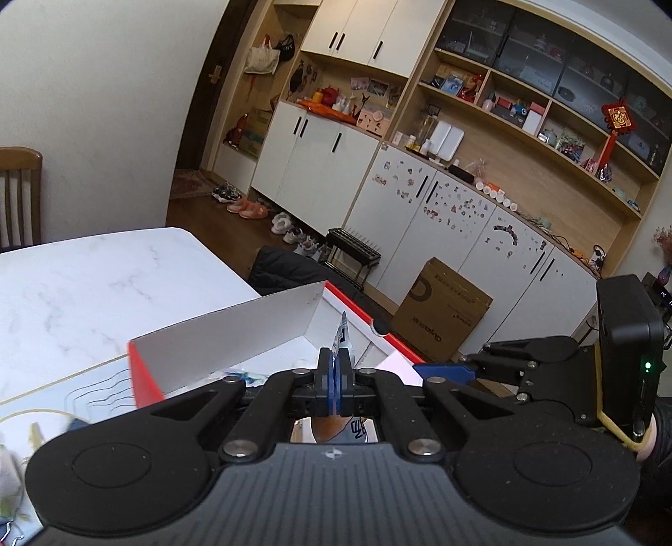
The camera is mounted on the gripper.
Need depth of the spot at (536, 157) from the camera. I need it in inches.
Looks like 62.1 inches.
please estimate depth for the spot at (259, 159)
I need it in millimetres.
That's 2482 millimetres.
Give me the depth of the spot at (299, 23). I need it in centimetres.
About 226.5 centimetres from the camera.
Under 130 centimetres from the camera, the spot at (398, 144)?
no
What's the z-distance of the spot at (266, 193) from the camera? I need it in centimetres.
Its depth is about 253.3 centimetres.
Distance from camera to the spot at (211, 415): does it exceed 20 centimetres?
no
